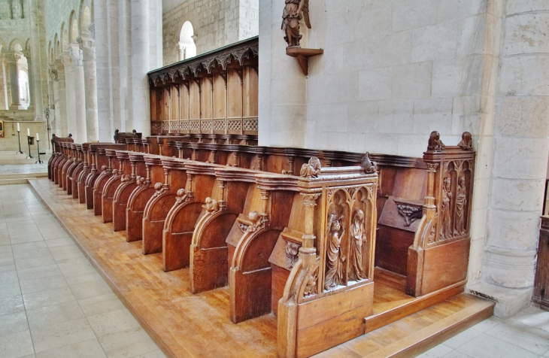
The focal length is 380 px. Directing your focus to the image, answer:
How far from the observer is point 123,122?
1001cm

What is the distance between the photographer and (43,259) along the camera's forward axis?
3703 millimetres

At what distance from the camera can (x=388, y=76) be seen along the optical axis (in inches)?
145

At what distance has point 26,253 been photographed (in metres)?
3.91

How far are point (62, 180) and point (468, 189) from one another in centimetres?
718

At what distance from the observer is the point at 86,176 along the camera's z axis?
589 cm

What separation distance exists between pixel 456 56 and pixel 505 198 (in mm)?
1166

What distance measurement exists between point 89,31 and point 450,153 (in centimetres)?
1303

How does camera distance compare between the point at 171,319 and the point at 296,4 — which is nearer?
the point at 171,319

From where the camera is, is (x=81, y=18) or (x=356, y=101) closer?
(x=356, y=101)

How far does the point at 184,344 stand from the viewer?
78.8 inches

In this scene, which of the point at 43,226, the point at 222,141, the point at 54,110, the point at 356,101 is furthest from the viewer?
the point at 54,110

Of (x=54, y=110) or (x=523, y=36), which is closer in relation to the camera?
(x=523, y=36)

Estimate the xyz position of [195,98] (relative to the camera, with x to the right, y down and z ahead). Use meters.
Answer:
(-1.77, -1.79, 8.54)

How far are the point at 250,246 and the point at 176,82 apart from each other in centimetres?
751

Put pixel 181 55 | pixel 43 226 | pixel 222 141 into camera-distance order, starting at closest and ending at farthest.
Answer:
pixel 43 226
pixel 222 141
pixel 181 55

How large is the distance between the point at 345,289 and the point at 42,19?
75.0ft

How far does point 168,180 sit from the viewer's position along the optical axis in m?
3.33

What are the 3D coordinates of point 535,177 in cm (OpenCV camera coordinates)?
(190, -1, 279)

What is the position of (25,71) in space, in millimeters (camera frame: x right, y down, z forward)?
(-17095, -7423, 26344)

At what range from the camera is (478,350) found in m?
2.19

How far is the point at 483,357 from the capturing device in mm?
2113

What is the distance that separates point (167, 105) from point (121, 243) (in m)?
6.58
